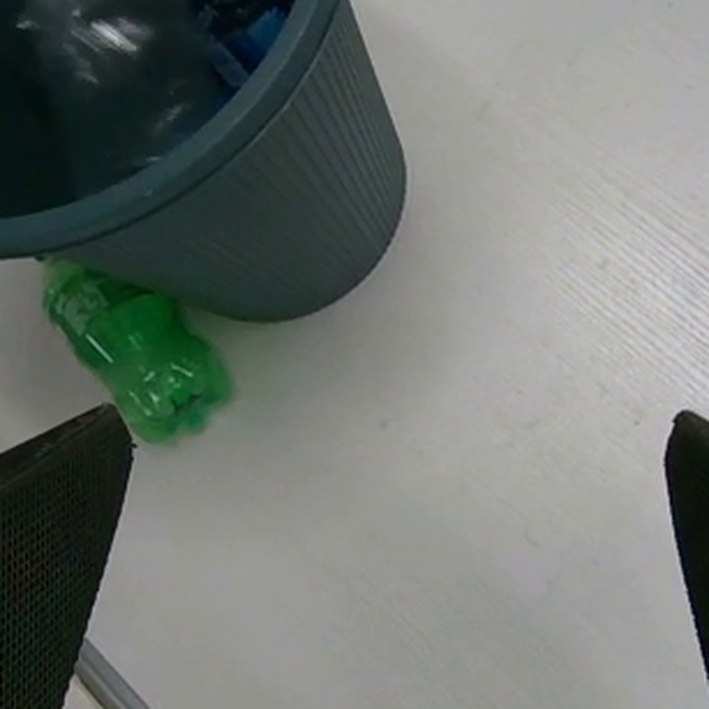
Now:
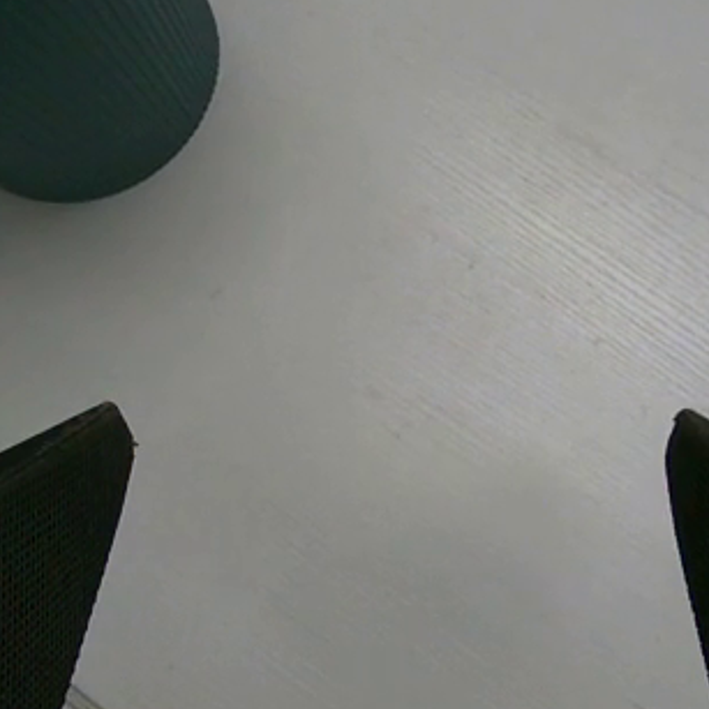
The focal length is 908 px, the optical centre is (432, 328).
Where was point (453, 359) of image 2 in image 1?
[612, 514]
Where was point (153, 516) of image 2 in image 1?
[309, 634]
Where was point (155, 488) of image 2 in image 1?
[314, 608]
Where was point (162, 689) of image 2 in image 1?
out of view
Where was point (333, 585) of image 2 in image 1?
out of view
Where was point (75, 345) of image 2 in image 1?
[250, 460]
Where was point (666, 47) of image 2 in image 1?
out of view
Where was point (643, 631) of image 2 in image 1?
out of view
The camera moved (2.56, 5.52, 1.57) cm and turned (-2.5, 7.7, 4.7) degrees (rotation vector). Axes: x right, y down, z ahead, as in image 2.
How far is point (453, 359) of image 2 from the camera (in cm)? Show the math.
Match in image 1: (612, 514)
Lens distortion: small
With the camera's turn undone = (612, 514) rotated by (2.5, -7.7, -4.7) degrees = (500, 460)
Parallax in y = 460 - 359 = 101 px
Pixels from centre = 460 - 328 = 132 px
Depth = (focal length × move down - pixels from centre × move ahead) / parallax = (908 × 5.52 - 132 × 1.57) / 101 = (5012.16 - 207.24) / 101 = 4804.92 / 101 = 47.6 cm
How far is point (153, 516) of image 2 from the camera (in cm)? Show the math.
Match in image 1: (309, 634)
Lens distortion: small
With the camera's turn undone = (309, 634) rotated by (2.5, -7.7, -4.7) degrees = (209, 612)
Parallax in y = 612 - 516 = 96 px
Pixels from centre = 612 - 328 = 284 px
Depth = (focal length × move down - pixels from centre × move ahead) / parallax = (908 × 5.52 - 284 × 1.57) / 96 = (5012.16 - 445.88) / 96 = 4566.28 / 96 = 47.6 cm
